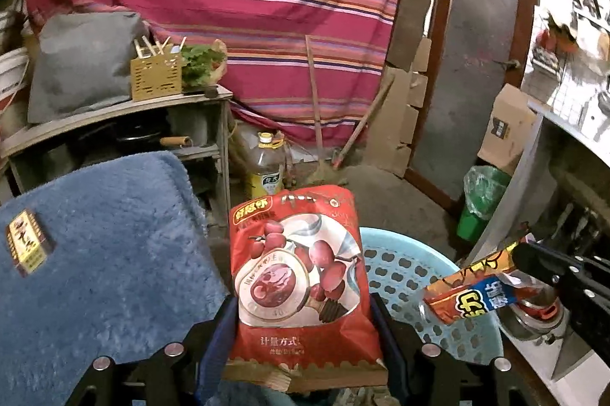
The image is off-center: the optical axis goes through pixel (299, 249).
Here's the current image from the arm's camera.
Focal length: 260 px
Prompt: Camera-frame coordinates of the packet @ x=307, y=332 (x right, y down, z forward), in inches?
Response: (0.1, 1.5, 3.8)

